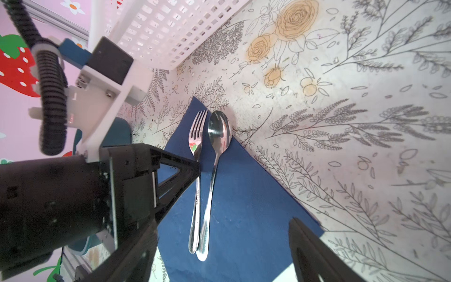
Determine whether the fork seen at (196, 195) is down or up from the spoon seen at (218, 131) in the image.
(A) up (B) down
(B) down
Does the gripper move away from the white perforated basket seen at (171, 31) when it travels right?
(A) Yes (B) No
(A) Yes
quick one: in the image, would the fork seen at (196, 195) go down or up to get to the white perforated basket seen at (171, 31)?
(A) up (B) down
(A) up
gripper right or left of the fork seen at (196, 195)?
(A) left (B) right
(B) right
